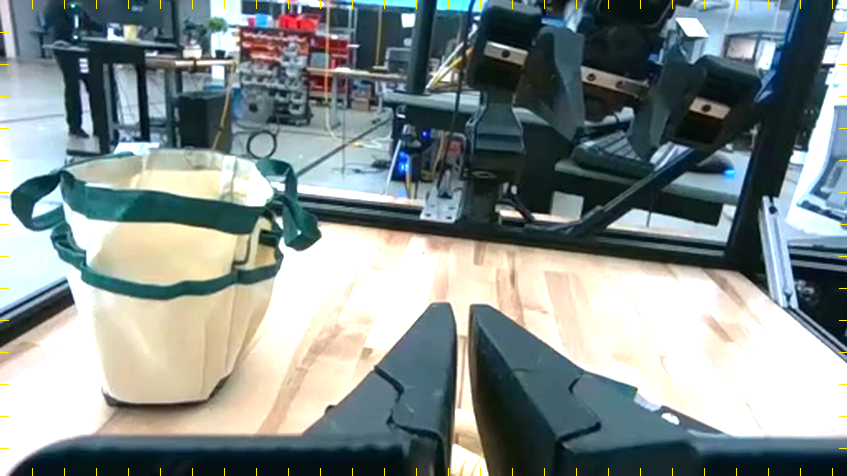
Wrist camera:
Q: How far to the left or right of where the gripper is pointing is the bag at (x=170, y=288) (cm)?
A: left by 16.2 centimeters
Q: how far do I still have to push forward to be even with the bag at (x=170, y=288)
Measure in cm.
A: ~20.4 centimeters
